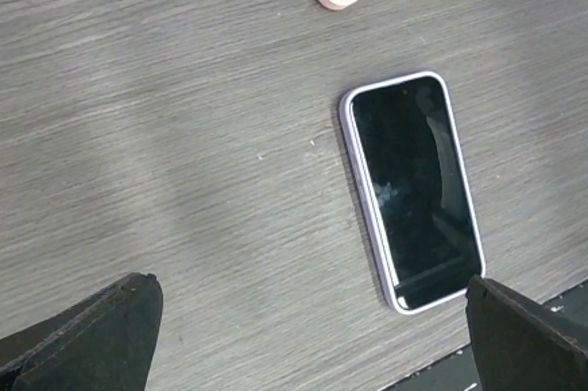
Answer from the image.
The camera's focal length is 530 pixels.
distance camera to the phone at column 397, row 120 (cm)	33.6
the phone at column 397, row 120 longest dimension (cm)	14.9
